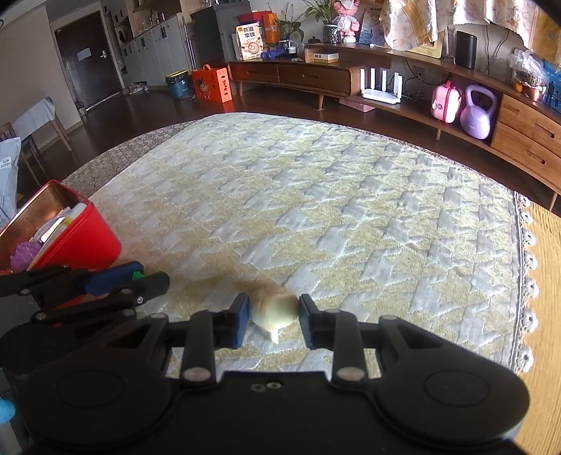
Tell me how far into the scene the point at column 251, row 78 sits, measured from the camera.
178.8 cm
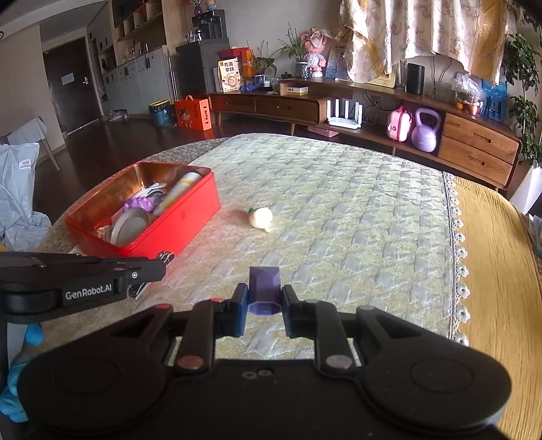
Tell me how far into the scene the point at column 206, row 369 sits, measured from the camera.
5.3 cm
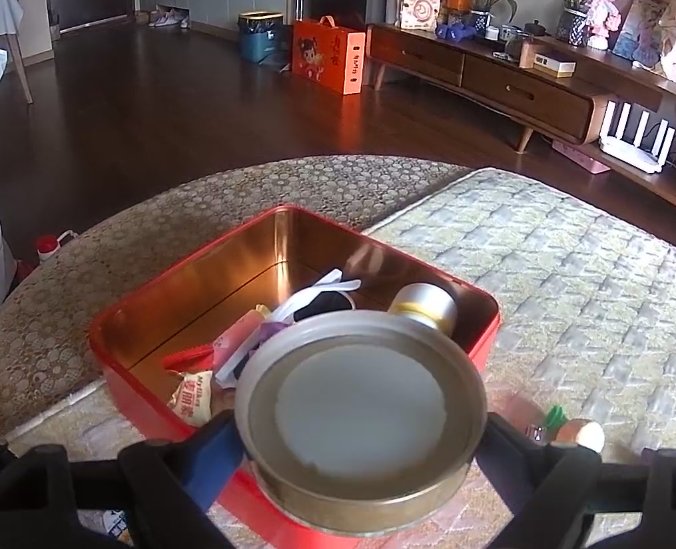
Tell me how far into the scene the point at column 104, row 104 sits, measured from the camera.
226.1 cm
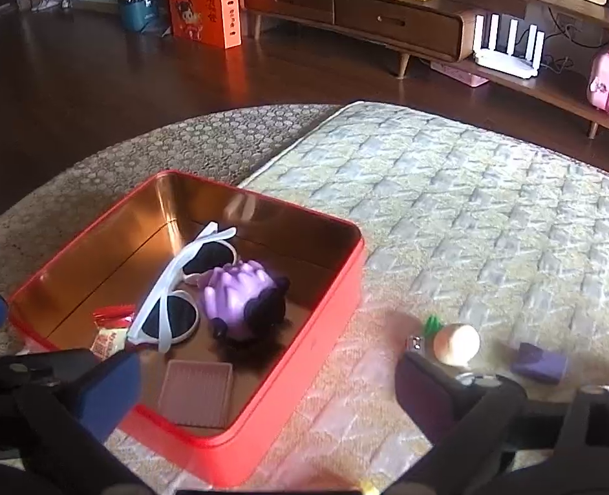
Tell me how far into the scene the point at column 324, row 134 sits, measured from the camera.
53.3 cm
